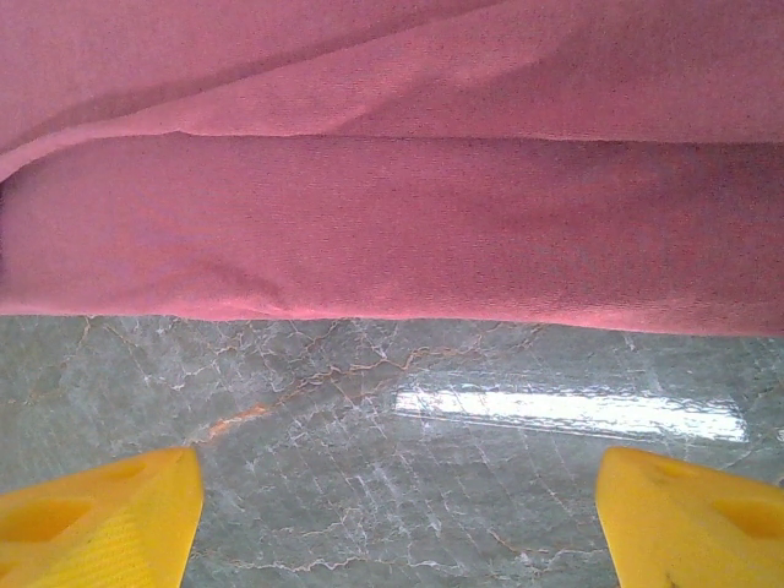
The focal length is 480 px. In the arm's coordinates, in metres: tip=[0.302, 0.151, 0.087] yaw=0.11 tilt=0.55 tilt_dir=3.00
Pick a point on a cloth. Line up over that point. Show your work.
Cloth: pixel (567, 162)
Going straight down, the gripper lands at: (511, 341)
Offset right in the picture ≈ 0.012 m
Offset up in the picture ≈ 0.055 m
Picture right, in the arm's axes = (cos(yaw), sin(yaw)) = (cos(0.11), sin(0.11)) = (0.994, 0.110)
Picture up, in the arm's axes = (-sin(yaw), cos(yaw)) = (-0.110, 0.994)
Move = offset right × picture right + offset up × picture up = 0.012 × (0.994, 0.110) + 0.055 × (-0.110, 0.994) = (0.006, 0.056) m
Target = tip + move = (0.302, 0.151) + (0.006, 0.056) = (0.308, 0.207) m
Length of the move = √(0.006² + 0.056²) = 0.056 m
Already lined up (within 0.02 m)? 0.056 ≥ 0.02, so no
